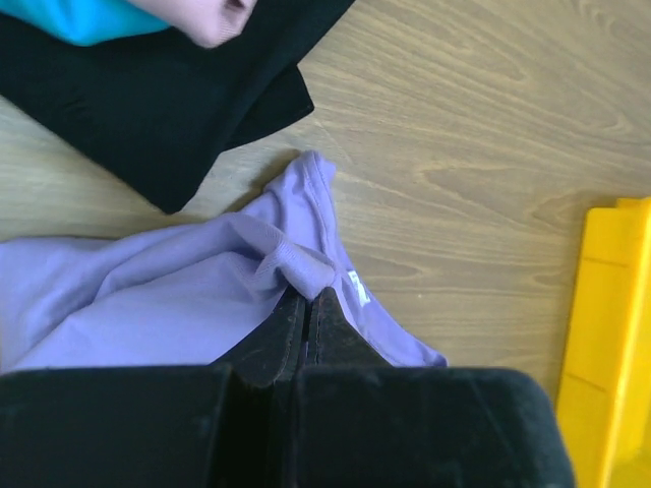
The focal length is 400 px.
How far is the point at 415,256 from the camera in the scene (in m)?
0.298

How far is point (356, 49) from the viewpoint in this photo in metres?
0.246

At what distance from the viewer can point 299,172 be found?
0.223 metres

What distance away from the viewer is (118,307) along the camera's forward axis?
0.164 metres

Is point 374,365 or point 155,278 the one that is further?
point 155,278

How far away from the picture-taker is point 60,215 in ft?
0.619

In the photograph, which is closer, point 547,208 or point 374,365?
point 374,365

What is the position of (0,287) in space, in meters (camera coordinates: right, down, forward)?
(-0.143, 0.016, 0.172)

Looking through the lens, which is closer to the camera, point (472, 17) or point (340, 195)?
point (340, 195)

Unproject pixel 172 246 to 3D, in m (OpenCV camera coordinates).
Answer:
(-0.071, -0.001, 0.181)

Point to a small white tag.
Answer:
(358, 285)

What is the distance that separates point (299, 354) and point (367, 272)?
0.198 metres

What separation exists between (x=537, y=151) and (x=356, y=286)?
216 millimetres

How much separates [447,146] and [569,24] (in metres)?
0.168

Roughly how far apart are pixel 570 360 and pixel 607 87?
0.892ft

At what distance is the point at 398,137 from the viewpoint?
0.272 meters

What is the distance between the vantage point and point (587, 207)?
0.394 m

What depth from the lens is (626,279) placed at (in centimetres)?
35.3
